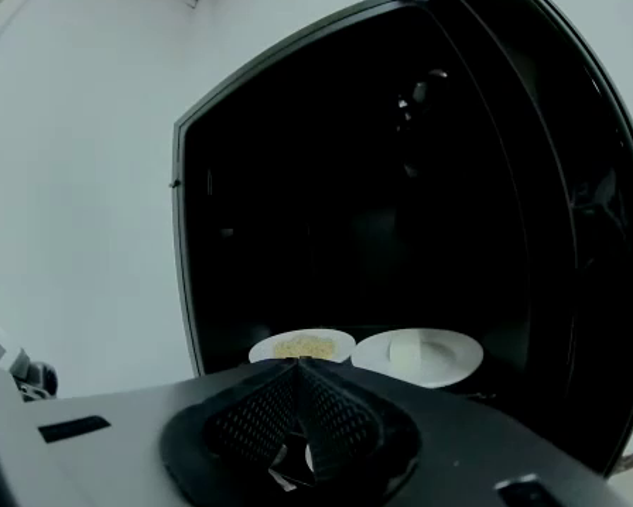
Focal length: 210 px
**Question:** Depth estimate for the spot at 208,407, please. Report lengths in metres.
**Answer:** 0.052 metres

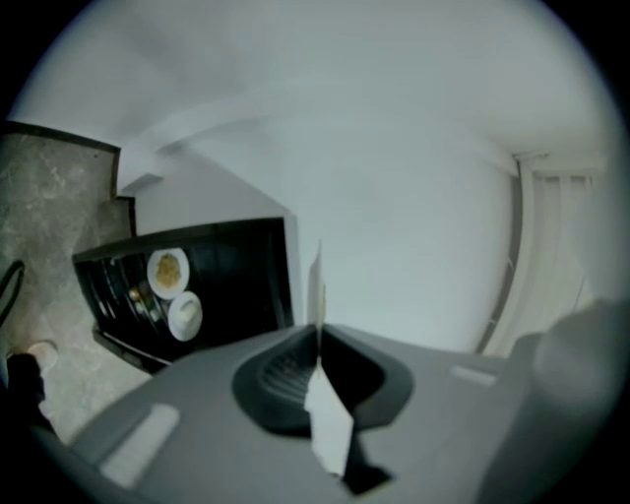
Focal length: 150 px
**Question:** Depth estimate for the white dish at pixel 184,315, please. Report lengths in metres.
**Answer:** 0.332 metres

